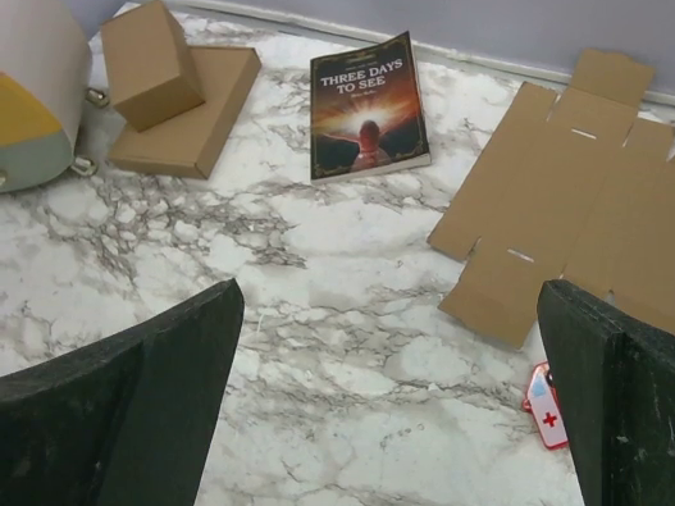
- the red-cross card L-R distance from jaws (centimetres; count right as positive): 12.2
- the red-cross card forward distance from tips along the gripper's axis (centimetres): 8.0
